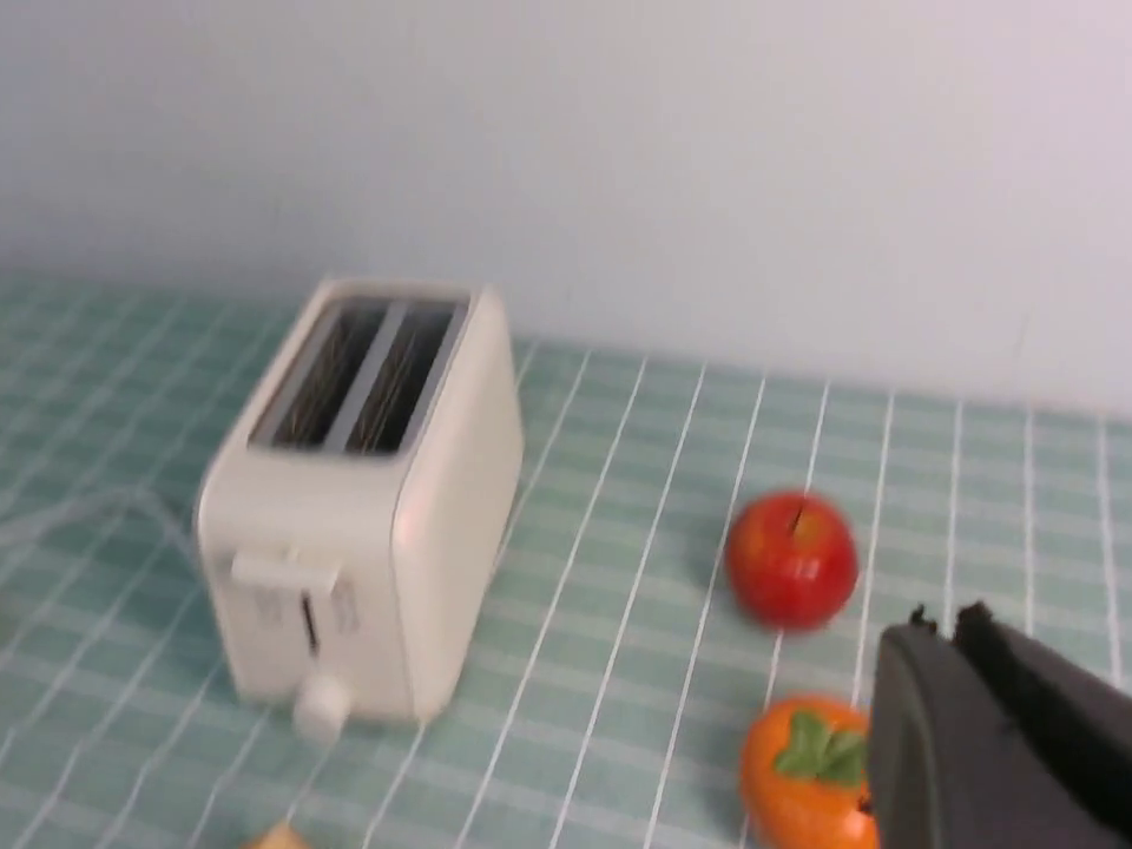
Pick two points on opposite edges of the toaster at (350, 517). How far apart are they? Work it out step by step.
Physical size ≈ 27.2 cm
Opposite edges: (293, 720), (417, 282)
Size in the image = √((417 − 293)² + (720 − 282)²) = 455 px
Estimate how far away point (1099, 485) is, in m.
0.71
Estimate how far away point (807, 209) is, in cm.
76.1
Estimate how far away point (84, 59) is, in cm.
85.8
